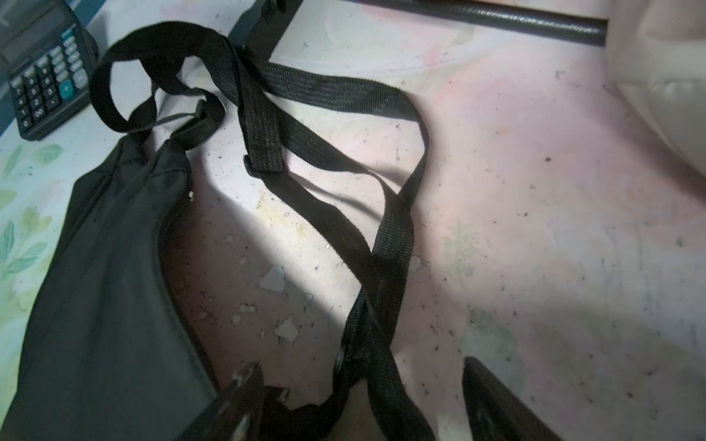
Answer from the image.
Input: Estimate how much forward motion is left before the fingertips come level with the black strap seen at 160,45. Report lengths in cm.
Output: About 18.6 centimeters.
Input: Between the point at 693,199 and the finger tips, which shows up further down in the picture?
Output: The finger tips.
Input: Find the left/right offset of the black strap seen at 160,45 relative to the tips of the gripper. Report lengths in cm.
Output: Left: 16.6 centimeters.
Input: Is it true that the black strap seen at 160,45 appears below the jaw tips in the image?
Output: No.
